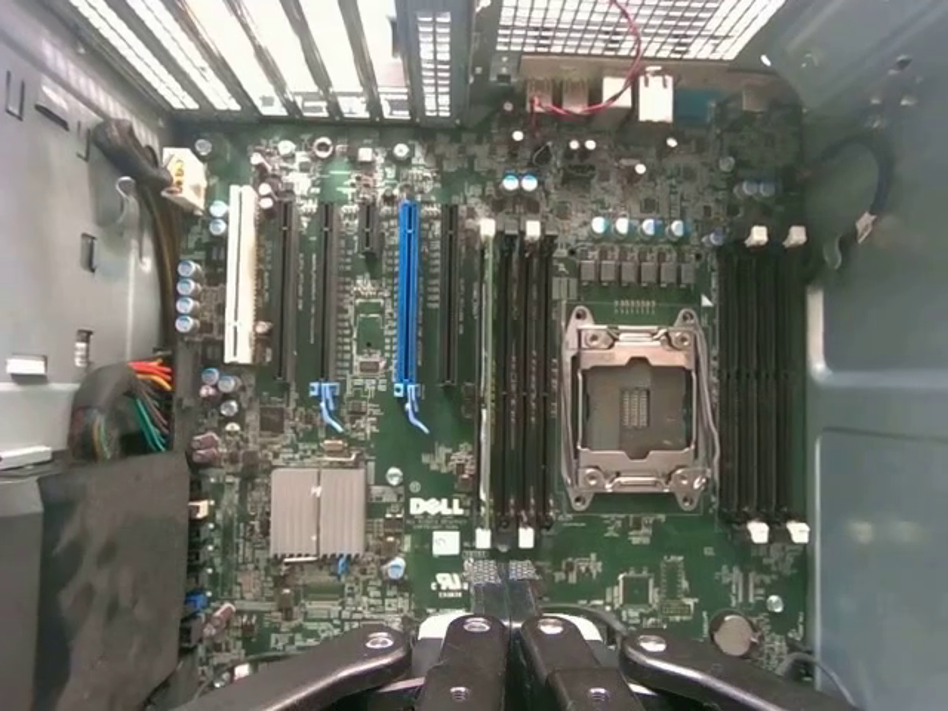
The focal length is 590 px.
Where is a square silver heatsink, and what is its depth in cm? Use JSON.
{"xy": [319, 511], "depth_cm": 28.2}
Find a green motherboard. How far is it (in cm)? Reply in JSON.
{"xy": [446, 491], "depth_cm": 29.4}
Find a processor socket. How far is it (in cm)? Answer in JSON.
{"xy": [636, 402], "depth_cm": 29.8}
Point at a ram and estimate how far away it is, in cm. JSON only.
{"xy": [485, 372], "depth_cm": 28.6}
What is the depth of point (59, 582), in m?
0.179
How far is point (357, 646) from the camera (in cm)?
9.4
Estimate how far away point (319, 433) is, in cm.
29.2
